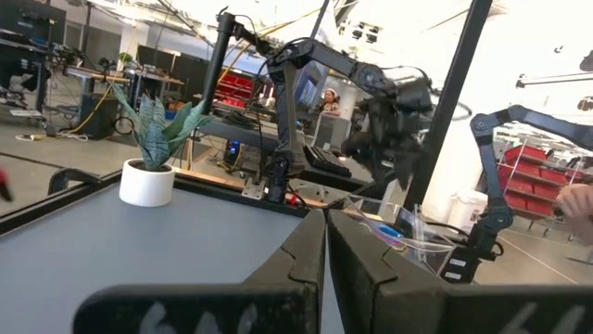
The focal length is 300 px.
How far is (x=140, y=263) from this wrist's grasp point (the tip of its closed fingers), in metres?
0.396

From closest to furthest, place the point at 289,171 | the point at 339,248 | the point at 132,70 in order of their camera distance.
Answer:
the point at 339,248
the point at 289,171
the point at 132,70

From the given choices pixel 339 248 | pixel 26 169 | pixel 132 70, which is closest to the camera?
pixel 339 248

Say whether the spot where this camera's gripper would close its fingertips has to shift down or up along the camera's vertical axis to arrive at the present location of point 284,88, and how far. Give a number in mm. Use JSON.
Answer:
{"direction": "up", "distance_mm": 222}

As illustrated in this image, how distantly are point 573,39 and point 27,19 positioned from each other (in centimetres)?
640.3

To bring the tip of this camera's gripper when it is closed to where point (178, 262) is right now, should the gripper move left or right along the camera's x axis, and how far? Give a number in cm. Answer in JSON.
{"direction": "left", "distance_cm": 18.7}

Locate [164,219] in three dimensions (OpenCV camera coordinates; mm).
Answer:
(-250, 91, 556)

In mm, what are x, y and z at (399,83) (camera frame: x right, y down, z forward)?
(205, -175, 609)

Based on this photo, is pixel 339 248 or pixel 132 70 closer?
pixel 339 248

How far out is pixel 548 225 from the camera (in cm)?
466.9

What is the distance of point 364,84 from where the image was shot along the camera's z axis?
2.083 ft

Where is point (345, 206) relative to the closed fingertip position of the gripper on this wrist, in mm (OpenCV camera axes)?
(108, 74, 662)

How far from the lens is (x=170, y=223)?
1.791ft

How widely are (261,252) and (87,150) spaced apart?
368.4 cm

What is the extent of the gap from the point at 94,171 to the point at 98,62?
2.218 meters

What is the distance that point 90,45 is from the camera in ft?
13.964

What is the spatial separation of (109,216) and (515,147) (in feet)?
19.478

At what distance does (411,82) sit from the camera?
1.955ft

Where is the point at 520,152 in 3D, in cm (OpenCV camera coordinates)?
(364.9, -28.9, 490.3)

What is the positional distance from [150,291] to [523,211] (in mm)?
6188

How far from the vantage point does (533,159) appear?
484.3 cm

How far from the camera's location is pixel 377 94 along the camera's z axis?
2.064ft

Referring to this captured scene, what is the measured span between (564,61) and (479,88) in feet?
3.368

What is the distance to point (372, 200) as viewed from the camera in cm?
77.8

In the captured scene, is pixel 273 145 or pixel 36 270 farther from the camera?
pixel 273 145

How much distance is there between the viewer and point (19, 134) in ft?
10.737

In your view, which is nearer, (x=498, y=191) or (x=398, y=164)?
(x=398, y=164)
